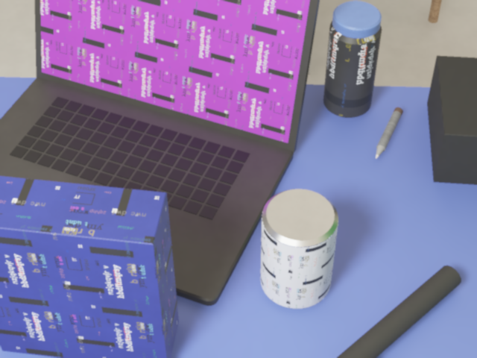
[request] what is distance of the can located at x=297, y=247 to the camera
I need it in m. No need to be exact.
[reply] 0.83 meters
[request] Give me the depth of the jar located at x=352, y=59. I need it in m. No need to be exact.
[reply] 1.03 meters
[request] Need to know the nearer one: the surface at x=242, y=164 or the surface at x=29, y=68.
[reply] the surface at x=242, y=164
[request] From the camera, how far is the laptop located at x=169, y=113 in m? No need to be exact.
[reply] 1.09 meters
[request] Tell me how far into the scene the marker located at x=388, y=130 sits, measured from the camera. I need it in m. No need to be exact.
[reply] 1.07 meters
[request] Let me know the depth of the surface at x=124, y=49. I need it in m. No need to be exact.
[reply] 1.07 meters
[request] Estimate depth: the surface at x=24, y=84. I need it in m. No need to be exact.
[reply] 1.15 meters
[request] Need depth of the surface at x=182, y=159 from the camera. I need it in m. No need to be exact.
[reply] 1.04 meters
